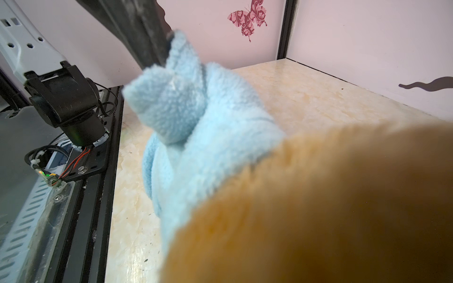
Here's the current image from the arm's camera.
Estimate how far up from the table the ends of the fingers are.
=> The drop is 13.7 centimetres.
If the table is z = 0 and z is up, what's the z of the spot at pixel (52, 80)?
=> Its height is 14.7 centimetres.
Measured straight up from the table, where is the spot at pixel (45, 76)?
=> It's 15.3 centimetres up.
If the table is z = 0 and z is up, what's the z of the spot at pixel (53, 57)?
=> Its height is 17.2 centimetres.
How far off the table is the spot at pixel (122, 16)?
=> Its height is 23.1 centimetres.
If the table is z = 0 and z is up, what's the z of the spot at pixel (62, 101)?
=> Its height is 11.9 centimetres.
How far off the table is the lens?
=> It's 23.6 centimetres up.
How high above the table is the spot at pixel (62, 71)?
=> Its height is 15.2 centimetres.
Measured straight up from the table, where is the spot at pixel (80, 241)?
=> It's 0.0 centimetres up.
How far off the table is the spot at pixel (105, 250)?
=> Its height is 0.0 centimetres.
